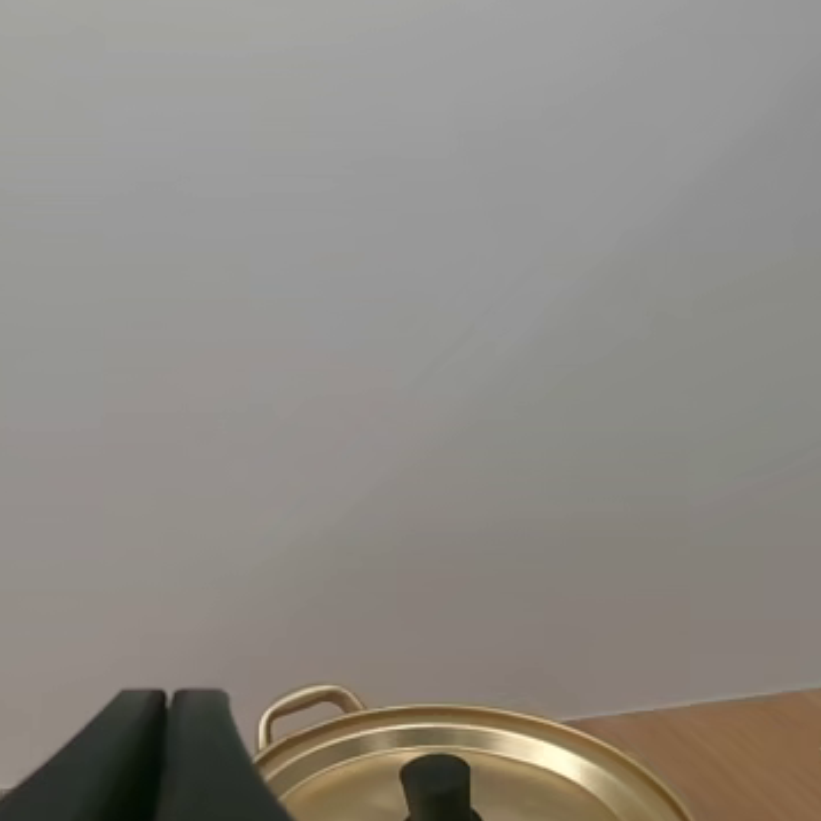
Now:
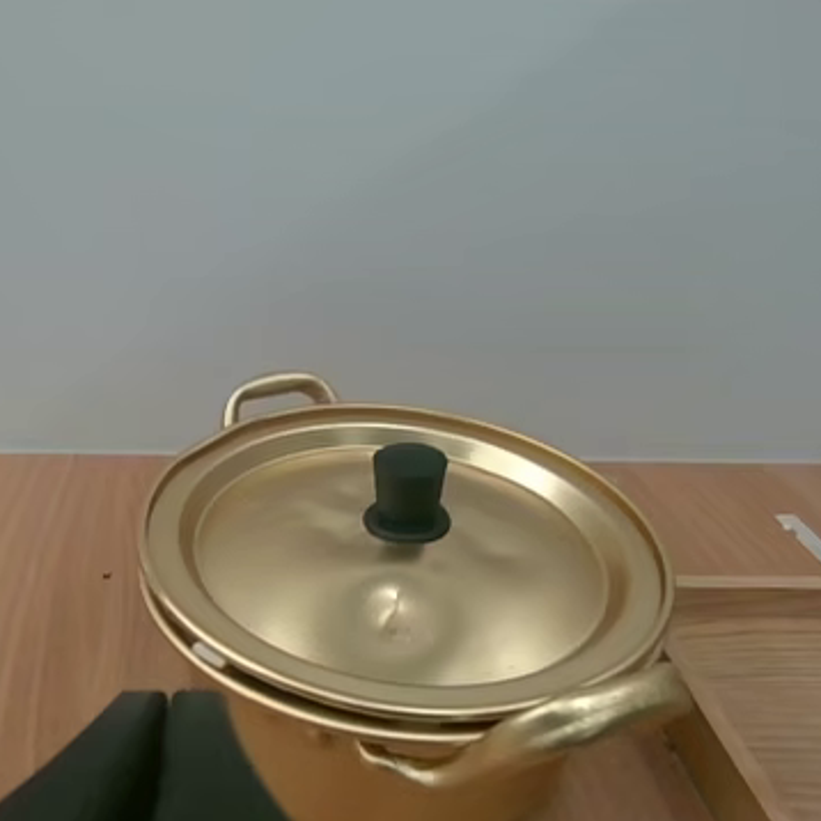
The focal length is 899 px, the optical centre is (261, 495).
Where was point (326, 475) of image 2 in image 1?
[361, 789]
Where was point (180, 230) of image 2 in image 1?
[199, 557]
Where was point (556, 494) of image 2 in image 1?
[588, 778]
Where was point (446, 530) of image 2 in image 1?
out of view
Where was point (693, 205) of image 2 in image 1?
[661, 468]
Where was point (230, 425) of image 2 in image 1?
[264, 747]
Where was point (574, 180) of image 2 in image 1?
[547, 463]
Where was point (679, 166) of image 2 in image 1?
[640, 438]
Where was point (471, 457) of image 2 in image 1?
[500, 748]
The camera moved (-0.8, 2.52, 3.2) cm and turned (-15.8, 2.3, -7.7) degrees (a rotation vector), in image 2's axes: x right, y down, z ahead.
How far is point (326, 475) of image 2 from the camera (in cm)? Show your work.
In image 1: (361, 789)
Lens distortion: small
Corrected for the turn = (361, 789) rotated by (15.8, -2.3, 7.7) degrees = (298, 539)
Shift in y = 539 - 475 = 64 px
Pixels from centre = 539 - 495 = 44 px
Depth = (focal length * move down - pixels from centre * move ahead) / shift = (899 * 2.52 - 44 * 3.2) / 64 = (2265.48 - 140.8) / 64 = 2124.68 / 64 = 33.2 cm
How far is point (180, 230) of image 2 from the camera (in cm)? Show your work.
In image 1: (199, 557)
Lens distortion: small
Corrected for the turn = (199, 557) rotated by (15.8, -2.3, 7.7) degrees = (170, 295)
Shift in y = 295 - 230 = 65 px
Pixels from centre = 295 - 495 = -200 px
Depth = (focal length * move down - pixels from centre * move ahead) / shift = (899 * 2.52 - (-200) * 3.2) / 65 = (2265.48 - (-640)) / 65 = 2905.48 / 65 = 44.7 cm
